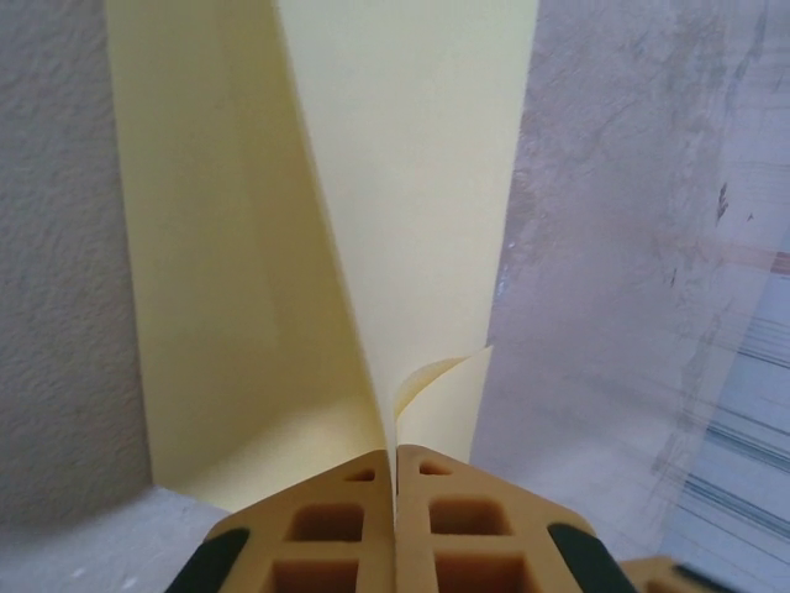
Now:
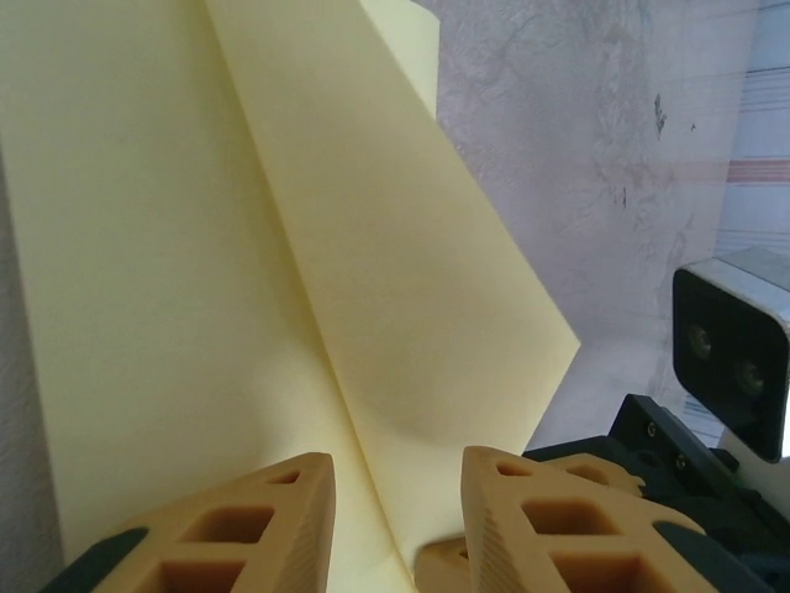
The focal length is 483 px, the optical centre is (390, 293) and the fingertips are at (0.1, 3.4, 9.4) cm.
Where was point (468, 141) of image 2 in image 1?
[551, 211]
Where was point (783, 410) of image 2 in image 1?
out of view
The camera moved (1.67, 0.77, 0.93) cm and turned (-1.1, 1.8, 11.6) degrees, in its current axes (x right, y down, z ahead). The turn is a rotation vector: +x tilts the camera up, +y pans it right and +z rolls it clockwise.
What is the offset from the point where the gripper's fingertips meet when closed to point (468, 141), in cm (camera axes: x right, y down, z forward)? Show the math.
Same point in image 1: (551, 211)
Lens distortion: small
With the camera's turn undone = (551, 211) rotated by (1.1, -1.8, -11.6) degrees = (515, 173)
Shift in x = 515 − 468 = 47 px
Pixels from centre = 515 − 390 = 125 px
Depth = (focal length × move right − pixels from centre × move ahead) / shift = (483 × 1.67 − 125 × 0.93) / 47 = (806.61 − 116.25) / 47 = 690.36 / 47 = 14.7 cm
Right of the camera = (x − centre x) × depth / focal length = (468 − 390) × 14.7 / 483 = 2.4 cm
Down from the camera = (y − centre y) × depth / focal length = (141 − 293) × 14.7 / 483 = -4.6 cm
Offset = (right, down, depth) − fingertips = (2.4, -4.6, 14.7) − (0.1, 3.4, 9.4) = (2.3, -8.0, 5.3) cm
Between the fingers? no
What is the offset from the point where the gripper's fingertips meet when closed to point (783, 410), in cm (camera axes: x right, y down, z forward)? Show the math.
Same point in image 1: out of view, so can't triangulate
Depth by eye ≈ 11.1 cm
Right of the camera ≈ 9.2 cm
Down from the camera ≈ 2.7 cm
Offset = (right, down, depth) − fingertips = (9.2, 2.7, 11.1) − (0.1, 3.4, 9.4) = (9.1, -0.7, 1.7) cm
Between the fingers? no
